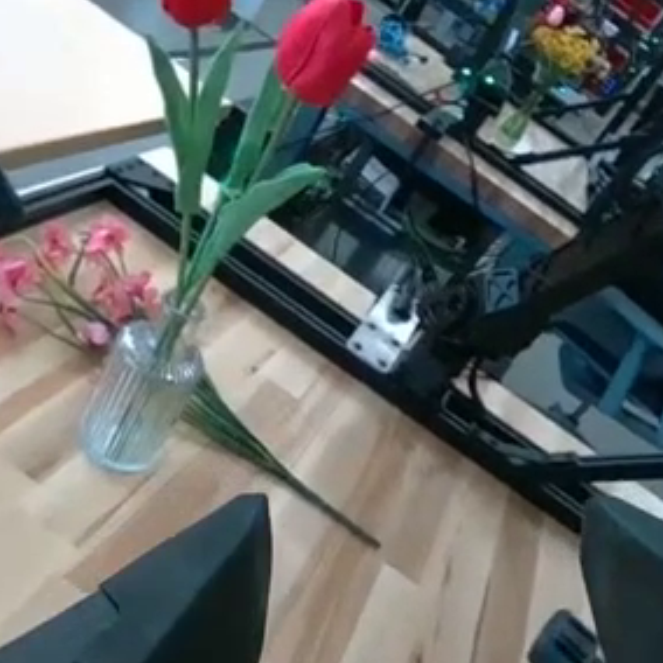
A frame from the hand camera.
Question: Can you estimate how wide the vase at column 152, row 370 actually is? (Unit: cm) Just the number.
Answer: 5.4

Question: What's the camera depth reading for the vase at column 152, row 370? (Unit: cm) Just the number.
Answer: 46.1

